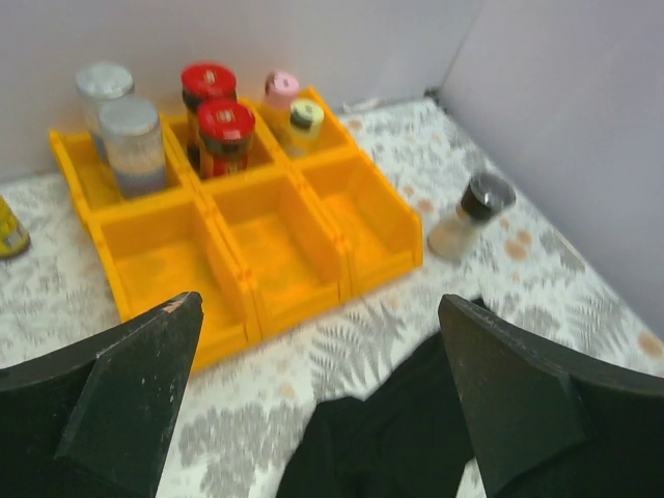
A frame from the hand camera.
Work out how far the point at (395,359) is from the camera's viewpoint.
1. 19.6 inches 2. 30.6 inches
1. 19.6 inches
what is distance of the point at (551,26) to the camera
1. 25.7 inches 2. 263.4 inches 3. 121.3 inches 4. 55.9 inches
1. 25.7 inches
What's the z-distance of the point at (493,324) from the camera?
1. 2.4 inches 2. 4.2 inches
2. 4.2 inches
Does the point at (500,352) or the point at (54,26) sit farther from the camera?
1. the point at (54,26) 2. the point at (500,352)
1. the point at (54,26)
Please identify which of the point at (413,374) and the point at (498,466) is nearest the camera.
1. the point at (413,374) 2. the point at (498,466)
2. the point at (498,466)
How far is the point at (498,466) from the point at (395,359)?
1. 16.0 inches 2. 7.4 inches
1. 16.0 inches
